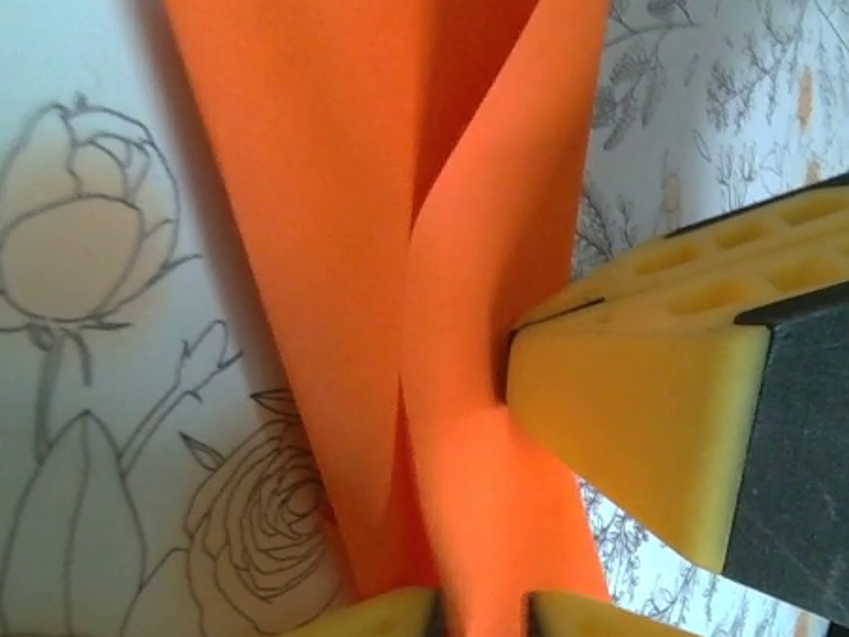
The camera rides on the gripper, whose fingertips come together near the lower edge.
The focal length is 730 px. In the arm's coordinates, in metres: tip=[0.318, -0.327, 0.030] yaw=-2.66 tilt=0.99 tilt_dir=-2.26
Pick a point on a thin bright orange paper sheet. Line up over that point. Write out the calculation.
Thin bright orange paper sheet: pixel (393, 98)
Going straight down, the gripper lands at: (421, 601)
Offset right in the picture: about -0.005 m
Offset up in the picture: about 0.066 m
Picture right, in the arm's axes = (cos(yaw), sin(yaw)) = (cos(-2.66), sin(-2.66)) = (-0.886, -0.463)
Picture up, in the arm's axes = (-sin(yaw), cos(yaw)) = (0.463, -0.886)
Move = offset right * picture right + offset up * picture up = -0.005 * (-0.886, -0.463) + 0.066 * (0.463, -0.886) = (0.035, -0.056) m
New position = tip + move = (0.318, -0.327) + (0.035, -0.056) = (0.353, -0.383) m
Distance to move = sqrt(0.035^2 + (-0.056)^2) = 0.066 m
Lined up before the move (within 0.02 m)? 0.066 >= 0.02, so no
